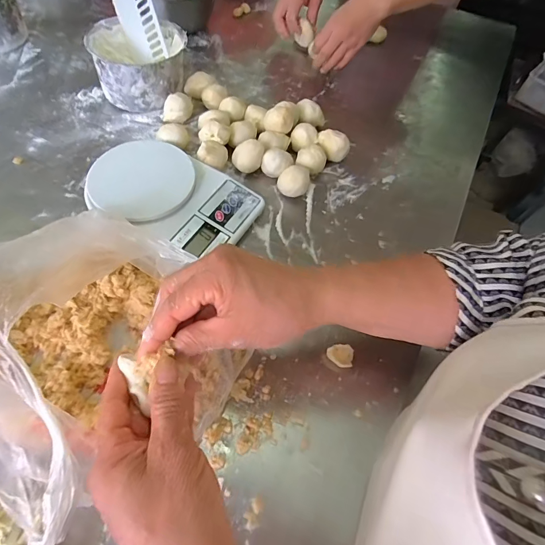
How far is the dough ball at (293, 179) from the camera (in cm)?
50.4
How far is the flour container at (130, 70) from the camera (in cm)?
59.7
